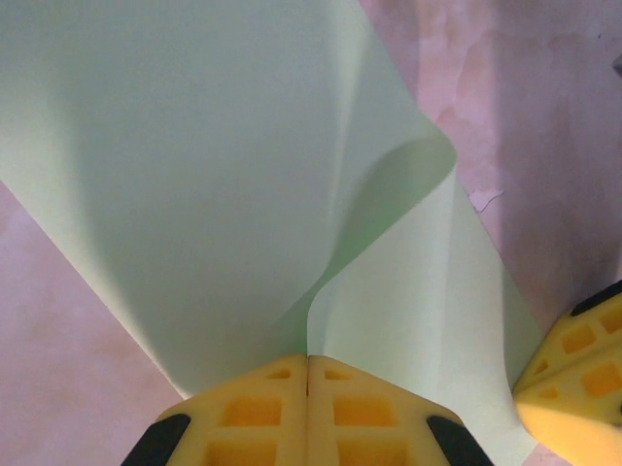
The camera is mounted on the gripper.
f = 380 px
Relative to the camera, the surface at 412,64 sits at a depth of 11.3 centimetres.
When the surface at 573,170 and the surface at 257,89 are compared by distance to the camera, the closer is the surface at 257,89.
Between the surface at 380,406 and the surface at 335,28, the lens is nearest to the surface at 380,406.
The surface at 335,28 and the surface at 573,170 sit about 10.1 centimetres from each other.
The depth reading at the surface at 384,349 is 10.9 centimetres.
